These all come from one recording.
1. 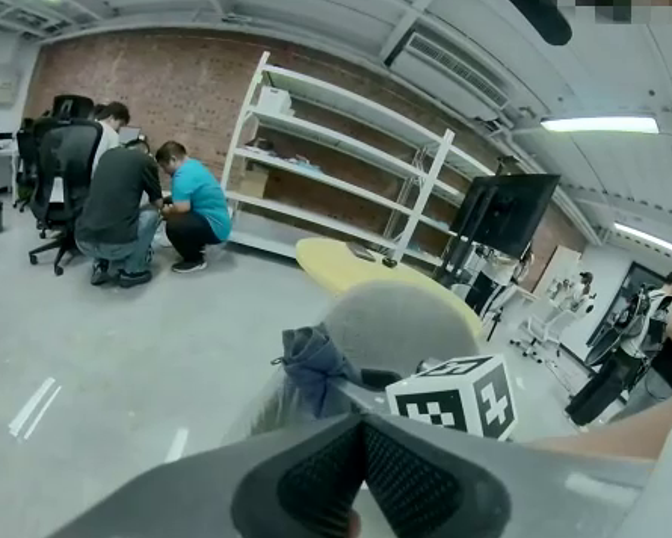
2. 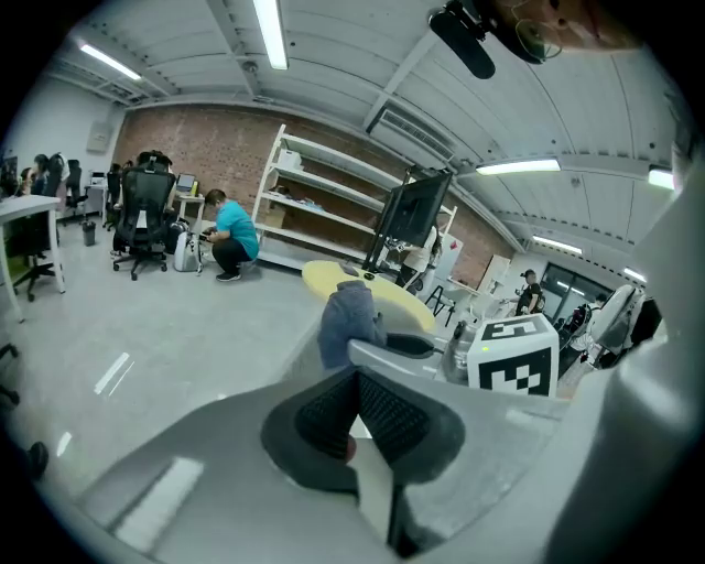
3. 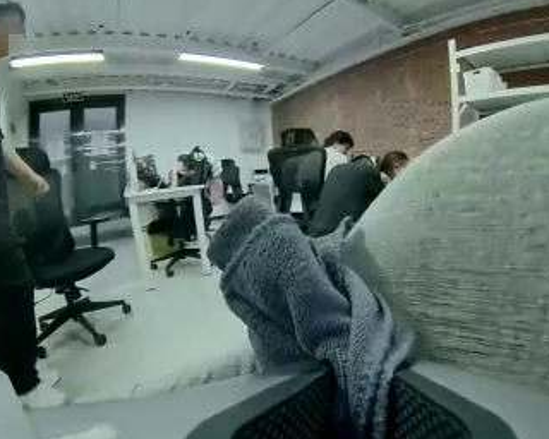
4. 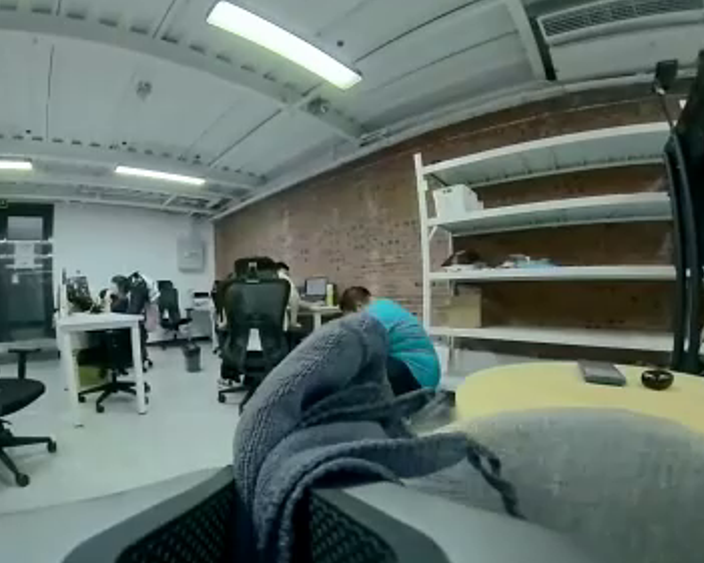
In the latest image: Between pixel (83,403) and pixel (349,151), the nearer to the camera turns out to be pixel (83,403).
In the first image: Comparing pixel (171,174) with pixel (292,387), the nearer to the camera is pixel (292,387).
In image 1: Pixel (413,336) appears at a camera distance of 0.34 m.
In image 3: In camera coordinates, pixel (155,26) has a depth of 3.08 m.
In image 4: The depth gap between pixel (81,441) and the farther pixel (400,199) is 2.13 m.
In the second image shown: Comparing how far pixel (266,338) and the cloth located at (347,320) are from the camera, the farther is pixel (266,338).
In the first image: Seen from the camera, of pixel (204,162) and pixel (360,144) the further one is pixel (204,162).
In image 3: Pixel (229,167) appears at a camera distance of 5.19 m.
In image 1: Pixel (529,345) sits 2.52 m from the camera.
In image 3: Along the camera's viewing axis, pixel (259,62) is 4.01 m out.
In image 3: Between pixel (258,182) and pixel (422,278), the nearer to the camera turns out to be pixel (422,278).
